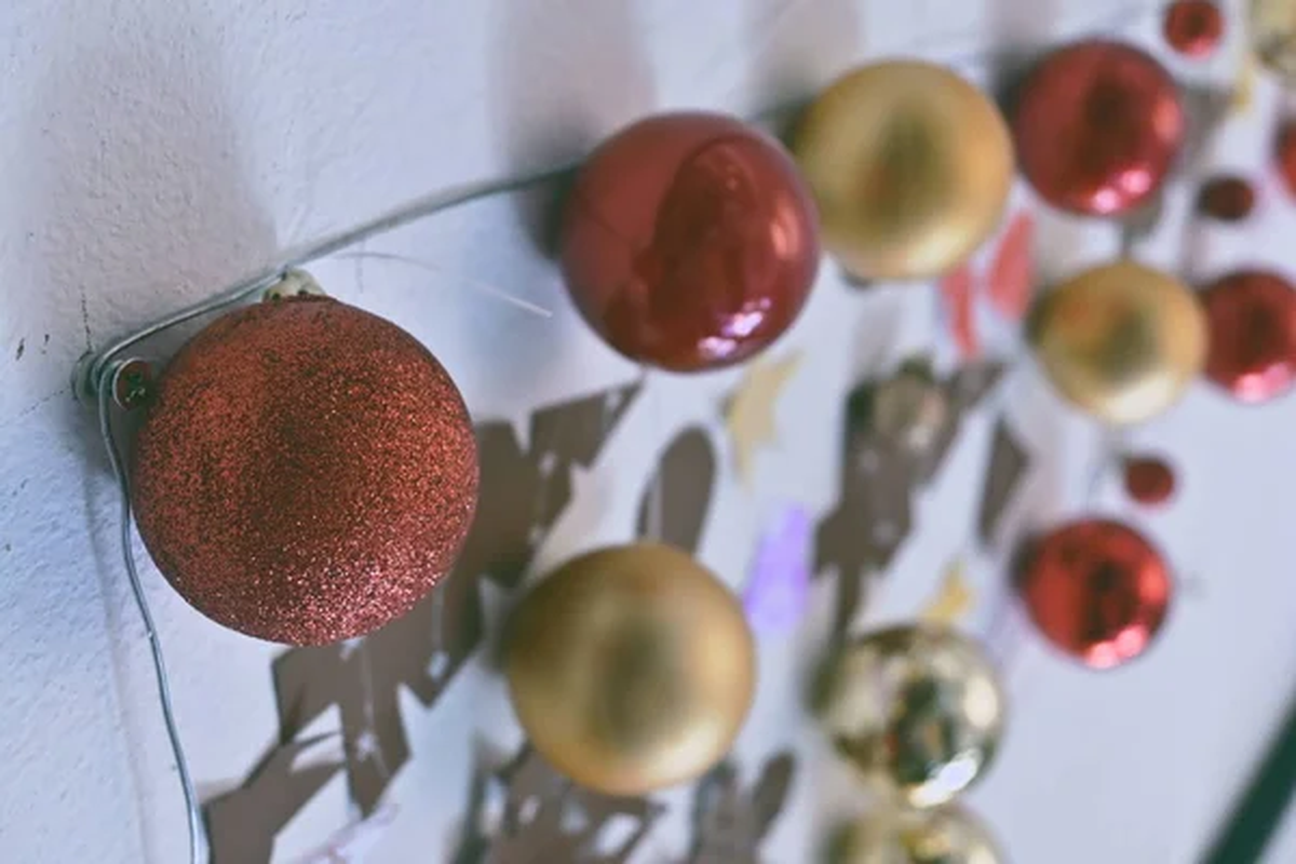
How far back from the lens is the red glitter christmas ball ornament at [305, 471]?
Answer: around 0.352 m
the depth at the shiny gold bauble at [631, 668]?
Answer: around 0.453 m
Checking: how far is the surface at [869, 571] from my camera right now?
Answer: around 0.602 m
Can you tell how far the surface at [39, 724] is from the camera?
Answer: around 0.383 m
